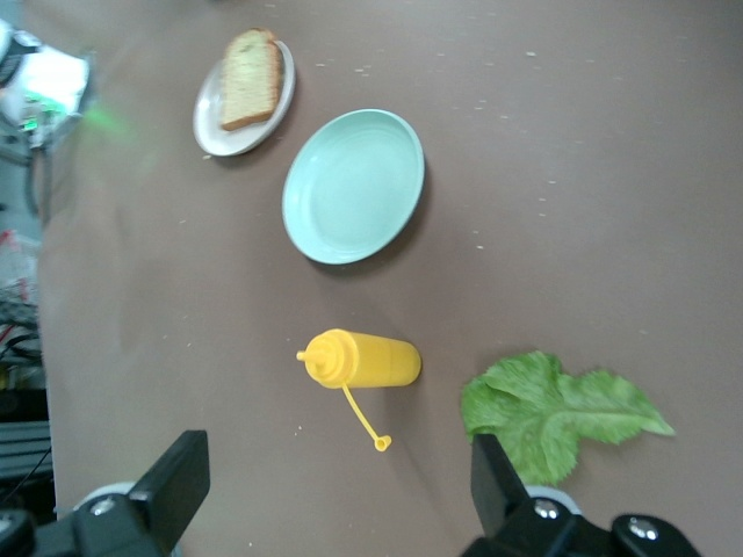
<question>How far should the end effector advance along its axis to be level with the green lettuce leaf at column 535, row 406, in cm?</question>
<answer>~23.0 cm</answer>
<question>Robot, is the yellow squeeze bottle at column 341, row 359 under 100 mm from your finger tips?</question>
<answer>no</answer>
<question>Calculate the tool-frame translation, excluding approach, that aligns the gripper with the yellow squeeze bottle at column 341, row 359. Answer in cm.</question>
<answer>1.3 cm left, 2.3 cm down</answer>
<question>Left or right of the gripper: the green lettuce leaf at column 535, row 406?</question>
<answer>right</answer>
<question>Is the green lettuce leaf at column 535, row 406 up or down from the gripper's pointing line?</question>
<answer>down</answer>
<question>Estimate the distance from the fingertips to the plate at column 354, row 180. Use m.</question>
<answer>~0.446 m</answer>
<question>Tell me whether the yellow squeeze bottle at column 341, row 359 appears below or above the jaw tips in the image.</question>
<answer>above</answer>
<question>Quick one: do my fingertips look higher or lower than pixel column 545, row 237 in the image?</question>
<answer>lower</answer>
